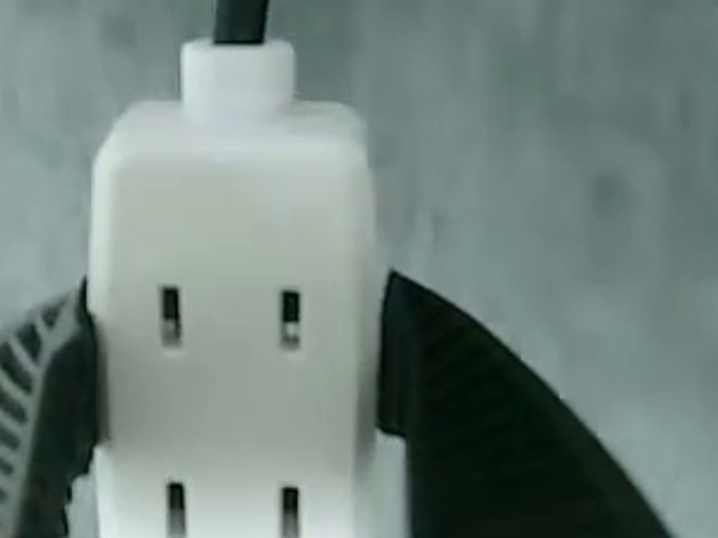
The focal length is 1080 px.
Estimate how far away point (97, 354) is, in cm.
11.8
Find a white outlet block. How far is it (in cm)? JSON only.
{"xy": [234, 250], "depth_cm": 11.4}
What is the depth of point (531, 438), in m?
0.099
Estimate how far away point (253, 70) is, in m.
0.117
